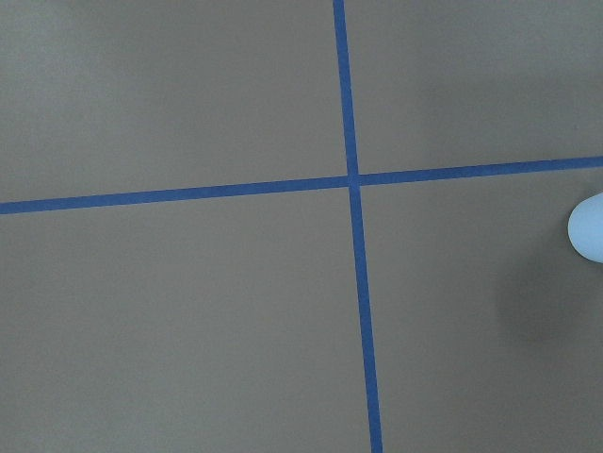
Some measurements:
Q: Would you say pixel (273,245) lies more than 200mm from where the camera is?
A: yes
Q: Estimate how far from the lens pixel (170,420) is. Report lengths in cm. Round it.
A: 39cm
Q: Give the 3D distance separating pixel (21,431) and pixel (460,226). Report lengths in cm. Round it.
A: 43cm
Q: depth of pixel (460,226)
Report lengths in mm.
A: 397mm
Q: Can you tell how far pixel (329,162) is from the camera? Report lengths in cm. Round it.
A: 40cm
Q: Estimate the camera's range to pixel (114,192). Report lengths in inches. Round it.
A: 16in
